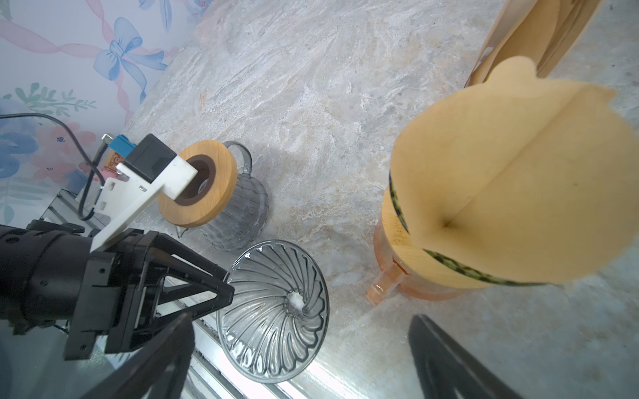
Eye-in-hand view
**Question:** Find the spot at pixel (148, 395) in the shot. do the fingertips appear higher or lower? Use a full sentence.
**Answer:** In the shot, the fingertips appear higher than the spot at pixel (148, 395).

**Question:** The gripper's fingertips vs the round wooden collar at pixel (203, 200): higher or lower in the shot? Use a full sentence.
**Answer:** The gripper's fingertips are lower in the shot.

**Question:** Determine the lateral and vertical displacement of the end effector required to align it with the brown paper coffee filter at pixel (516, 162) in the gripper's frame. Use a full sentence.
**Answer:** Aligning the claw with the brown paper coffee filter at pixel (516, 162) in the gripper frame takes 12.5 cm right and 4.7 cm up.

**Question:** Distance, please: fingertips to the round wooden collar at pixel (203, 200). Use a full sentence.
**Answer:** The gap from the gripper tips to the round wooden collar at pixel (203, 200) is around 18.6 cm.

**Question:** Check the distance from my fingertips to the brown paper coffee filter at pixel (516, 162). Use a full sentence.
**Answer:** The gap from the gripper tips to the brown paper coffee filter at pixel (516, 162) is around 14.7 cm.

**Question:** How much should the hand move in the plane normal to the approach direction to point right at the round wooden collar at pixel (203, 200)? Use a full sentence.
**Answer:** The sideways and vertical offset from the gripper's axis to the round wooden collar at pixel (203, 200) is 10.4 cm left and 2.1 cm down.

